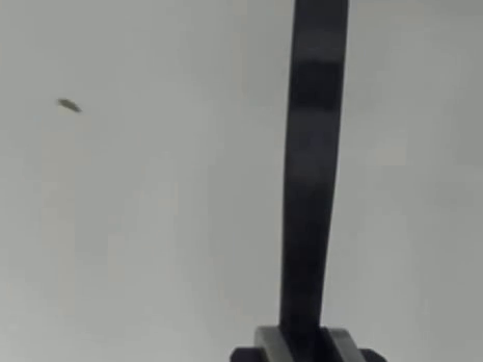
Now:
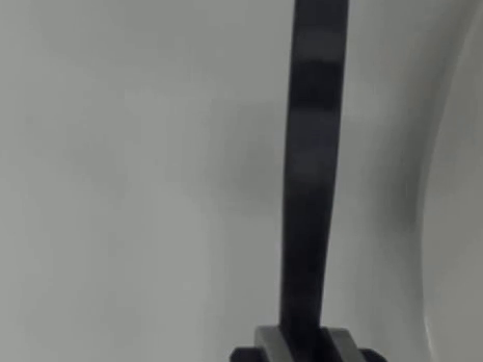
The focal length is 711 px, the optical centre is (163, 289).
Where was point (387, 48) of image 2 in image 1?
out of view
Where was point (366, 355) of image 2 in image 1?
on the gripper
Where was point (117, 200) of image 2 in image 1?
out of view
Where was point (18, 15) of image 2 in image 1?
out of view
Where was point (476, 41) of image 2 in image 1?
out of view
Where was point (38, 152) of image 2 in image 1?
out of view
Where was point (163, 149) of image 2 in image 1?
out of view
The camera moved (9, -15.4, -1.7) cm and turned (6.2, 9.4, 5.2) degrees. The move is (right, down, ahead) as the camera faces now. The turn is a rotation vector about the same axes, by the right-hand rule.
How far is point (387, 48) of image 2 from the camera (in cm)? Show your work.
Same point in image 1: out of view, so can't triangulate
Estimated depth ≈ 19.1 cm
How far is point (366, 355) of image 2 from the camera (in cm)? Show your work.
Same point in image 1: it moves with the camera, so can't triangulate
Estimated depth ≈ 15.3 cm
